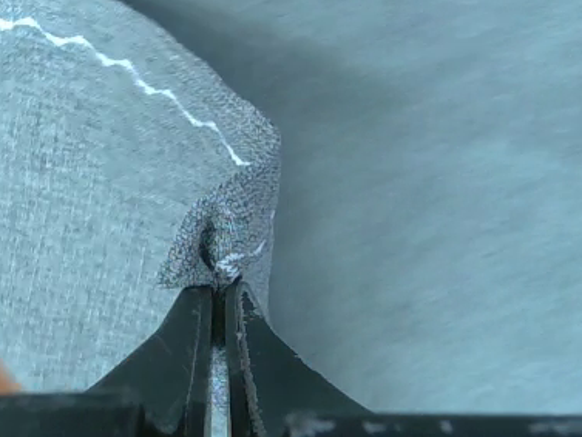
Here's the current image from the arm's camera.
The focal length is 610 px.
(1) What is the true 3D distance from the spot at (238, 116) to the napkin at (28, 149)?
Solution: That's roughly 0.088 m.
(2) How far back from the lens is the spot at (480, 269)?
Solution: 0.231 m from the camera.
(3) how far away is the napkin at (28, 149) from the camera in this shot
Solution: Its depth is about 0.227 m.
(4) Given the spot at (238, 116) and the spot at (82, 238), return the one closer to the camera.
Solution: I'd say the spot at (238, 116).
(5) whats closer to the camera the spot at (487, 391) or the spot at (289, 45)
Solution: The spot at (289, 45) is nearer the lens.
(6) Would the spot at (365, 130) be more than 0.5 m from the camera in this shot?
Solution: No
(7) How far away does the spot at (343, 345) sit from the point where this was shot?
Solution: About 0.249 m.
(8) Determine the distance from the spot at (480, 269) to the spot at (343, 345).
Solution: Just about 0.061 m.
